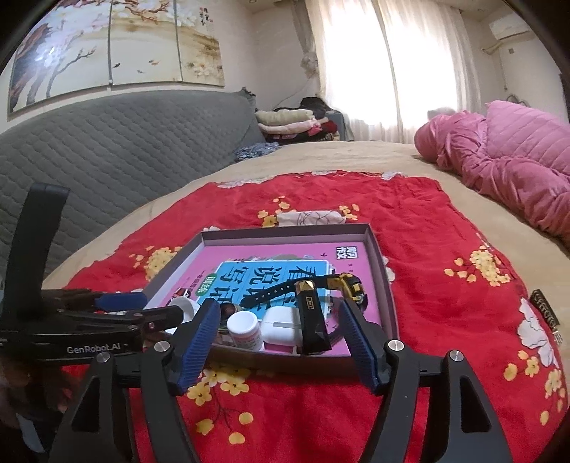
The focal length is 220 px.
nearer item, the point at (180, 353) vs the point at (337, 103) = The point at (180, 353).
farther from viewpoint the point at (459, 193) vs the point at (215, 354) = The point at (459, 193).
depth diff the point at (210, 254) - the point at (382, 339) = 30.1 cm.
